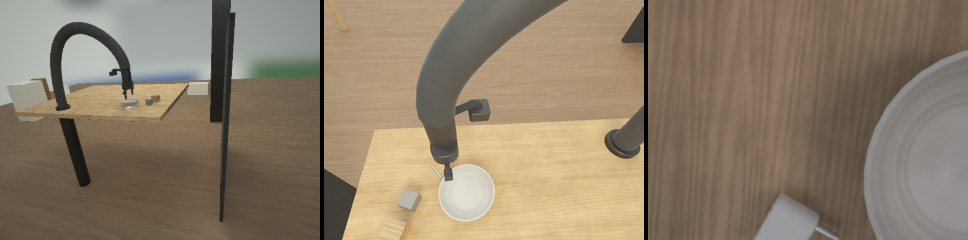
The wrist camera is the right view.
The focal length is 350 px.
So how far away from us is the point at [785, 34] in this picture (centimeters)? 20.0 cm.
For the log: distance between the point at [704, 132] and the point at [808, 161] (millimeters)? 62 mm.
